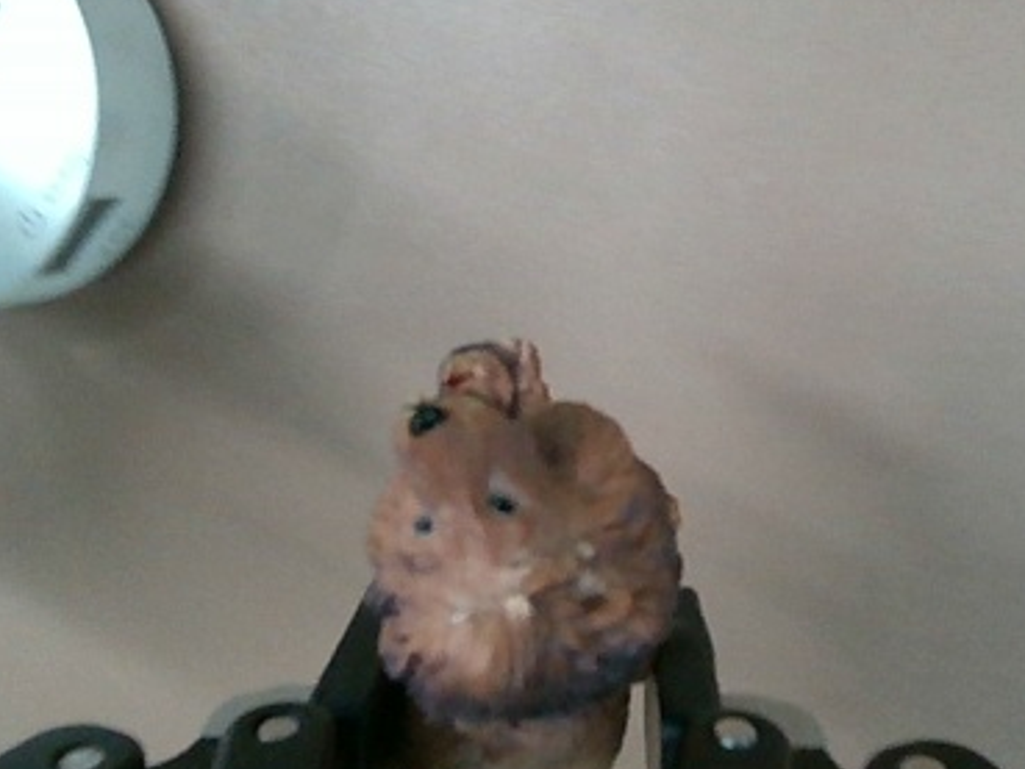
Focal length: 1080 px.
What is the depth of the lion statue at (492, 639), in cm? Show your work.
Physical size ~ 3.1 cm
Edges: (379, 639), (662, 639)
Size in pixels = 662 - 379 = 283 px
Depth = focal length * physical size / size in pixels = 1080 * 3.1 / 283 = 11.8 cm
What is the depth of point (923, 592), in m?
0.28
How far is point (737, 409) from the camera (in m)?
0.29
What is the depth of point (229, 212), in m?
0.30
